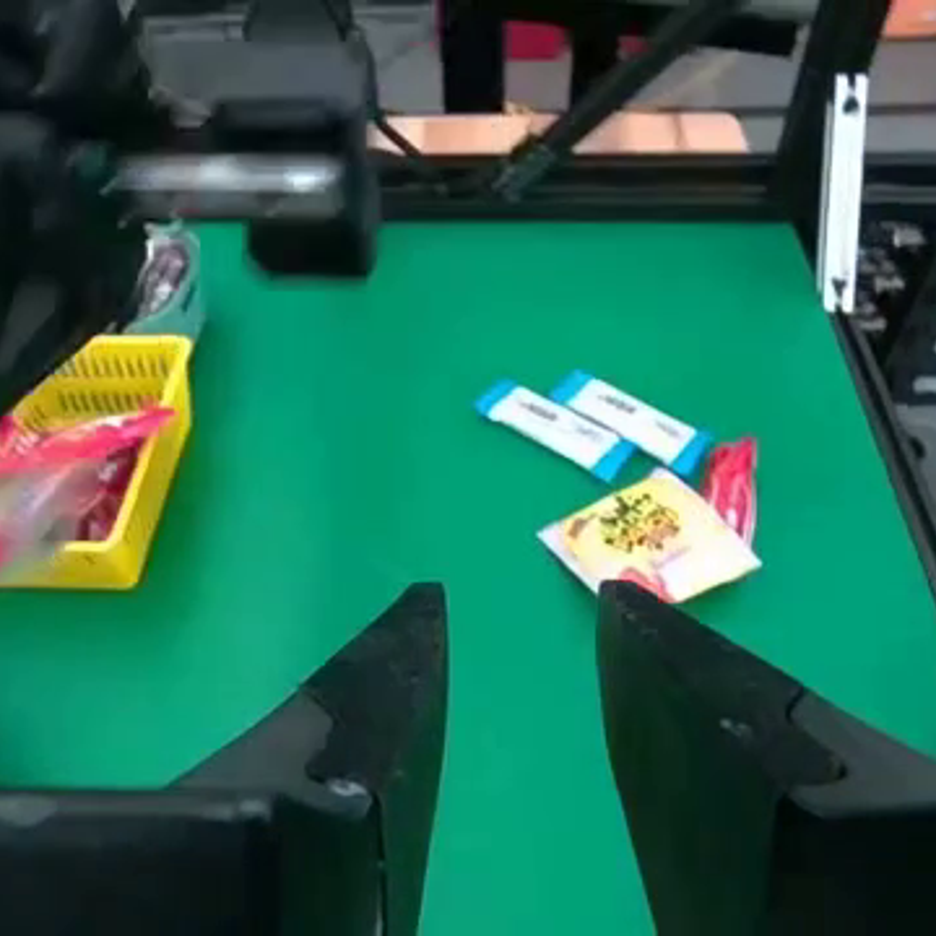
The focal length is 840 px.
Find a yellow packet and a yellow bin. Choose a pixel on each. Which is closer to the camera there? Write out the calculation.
Yellow packet: at (648, 536), depth ≈ 42.4 cm
Yellow bin: at (123, 375), depth ≈ 50.1 cm
Compare the depths: 42.4 < 50.1
Closer to the camera: yellow packet
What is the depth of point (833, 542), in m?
0.438
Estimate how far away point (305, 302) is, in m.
0.592
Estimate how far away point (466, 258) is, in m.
0.618
